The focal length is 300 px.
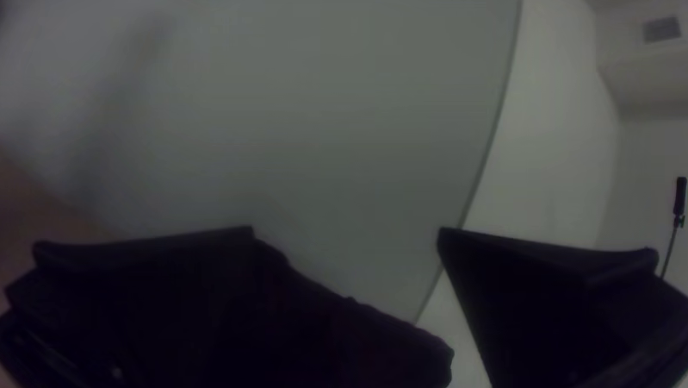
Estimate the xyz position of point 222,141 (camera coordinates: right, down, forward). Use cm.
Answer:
(-27.4, -11.2, 61.9)

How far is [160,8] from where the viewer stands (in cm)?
52.1

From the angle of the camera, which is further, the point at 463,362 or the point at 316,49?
the point at 463,362

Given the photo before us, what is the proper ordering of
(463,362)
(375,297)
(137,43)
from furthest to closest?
(463,362) → (375,297) → (137,43)

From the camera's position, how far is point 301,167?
67.3 cm

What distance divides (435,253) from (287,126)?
1.726 ft

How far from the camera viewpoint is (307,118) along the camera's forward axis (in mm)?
661

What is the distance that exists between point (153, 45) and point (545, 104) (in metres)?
1.239

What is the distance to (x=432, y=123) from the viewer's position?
743mm

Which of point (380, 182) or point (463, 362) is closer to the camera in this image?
point (380, 182)

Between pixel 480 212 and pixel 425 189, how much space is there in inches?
8.51

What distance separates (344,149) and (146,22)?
60.7 cm

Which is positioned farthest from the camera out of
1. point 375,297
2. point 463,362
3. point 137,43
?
point 463,362

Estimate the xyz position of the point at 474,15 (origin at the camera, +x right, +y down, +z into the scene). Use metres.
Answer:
(0.411, -0.548, 0.736)

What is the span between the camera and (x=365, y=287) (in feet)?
2.492

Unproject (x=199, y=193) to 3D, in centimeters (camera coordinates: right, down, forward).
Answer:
(-33.0, 0.6, 62.1)

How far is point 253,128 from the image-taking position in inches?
24.91

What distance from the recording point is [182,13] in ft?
1.773

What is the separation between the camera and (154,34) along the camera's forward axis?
531mm

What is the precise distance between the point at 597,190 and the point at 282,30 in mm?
1465

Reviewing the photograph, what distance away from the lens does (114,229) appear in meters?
0.569

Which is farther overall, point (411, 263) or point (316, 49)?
point (411, 263)

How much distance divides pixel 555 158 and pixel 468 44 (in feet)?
1.814
